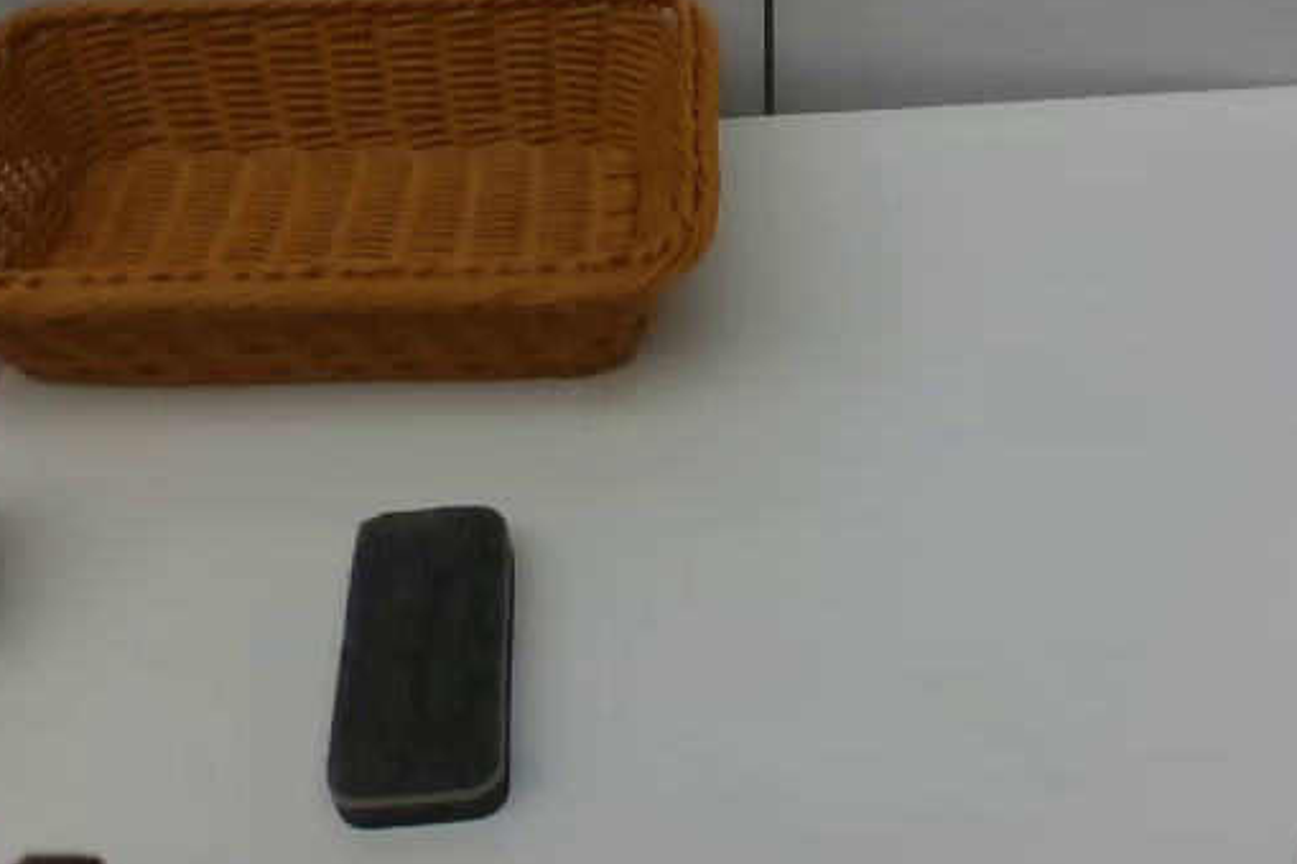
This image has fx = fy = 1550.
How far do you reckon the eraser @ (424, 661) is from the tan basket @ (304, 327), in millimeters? ~134mm
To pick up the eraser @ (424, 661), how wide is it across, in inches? ~2in
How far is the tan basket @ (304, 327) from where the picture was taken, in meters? ~0.52m
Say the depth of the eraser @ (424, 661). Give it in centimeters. ~45cm
